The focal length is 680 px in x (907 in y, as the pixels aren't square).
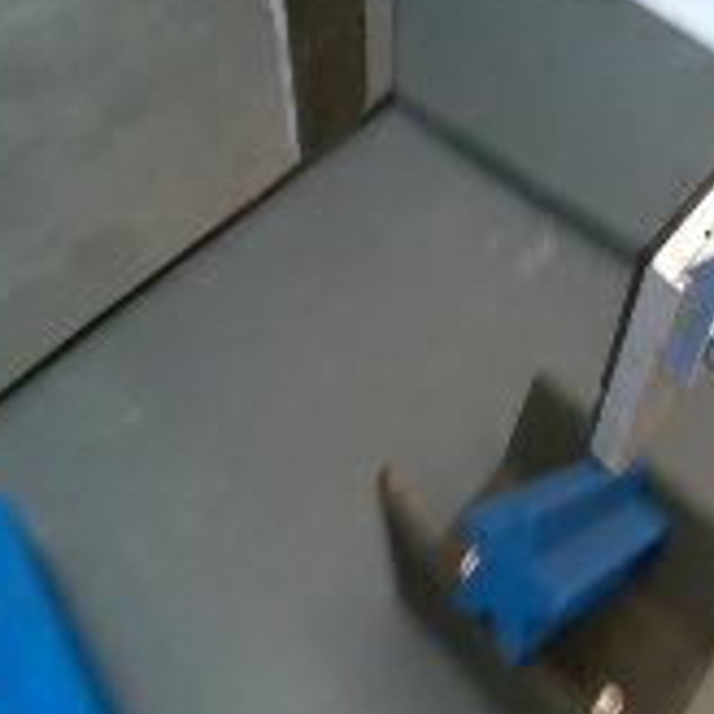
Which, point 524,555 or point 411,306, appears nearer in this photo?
point 524,555

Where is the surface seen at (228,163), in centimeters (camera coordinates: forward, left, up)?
(49.4, 9.0, 10.2)

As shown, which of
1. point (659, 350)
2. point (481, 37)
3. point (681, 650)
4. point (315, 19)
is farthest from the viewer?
point (481, 37)

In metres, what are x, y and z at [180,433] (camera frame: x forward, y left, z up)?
(0.402, 0.101, -0.033)

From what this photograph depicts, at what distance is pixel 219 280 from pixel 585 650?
0.296m

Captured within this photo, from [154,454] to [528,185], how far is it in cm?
27.6

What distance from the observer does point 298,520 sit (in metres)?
0.358

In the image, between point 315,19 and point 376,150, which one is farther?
point 376,150

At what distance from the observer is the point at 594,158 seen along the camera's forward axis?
0.434m

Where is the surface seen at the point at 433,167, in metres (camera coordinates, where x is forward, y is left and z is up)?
(0.503, -0.057, 0.104)

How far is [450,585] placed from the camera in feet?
0.858

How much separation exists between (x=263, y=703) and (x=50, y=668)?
8.9cm

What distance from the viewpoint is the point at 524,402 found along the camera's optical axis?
33.9 centimetres

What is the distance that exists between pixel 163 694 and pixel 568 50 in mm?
381

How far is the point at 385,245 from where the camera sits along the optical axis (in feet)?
1.522

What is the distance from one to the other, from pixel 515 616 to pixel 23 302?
34.7 cm

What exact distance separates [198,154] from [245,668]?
27.8 cm

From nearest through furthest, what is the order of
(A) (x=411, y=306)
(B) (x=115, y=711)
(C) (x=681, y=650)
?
(C) (x=681, y=650), (B) (x=115, y=711), (A) (x=411, y=306)

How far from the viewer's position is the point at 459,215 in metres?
0.470

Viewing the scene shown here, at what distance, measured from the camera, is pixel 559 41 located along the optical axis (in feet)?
1.497

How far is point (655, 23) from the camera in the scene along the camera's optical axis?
16.39 inches

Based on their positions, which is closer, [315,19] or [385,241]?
[315,19]

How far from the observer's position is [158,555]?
35.9 centimetres
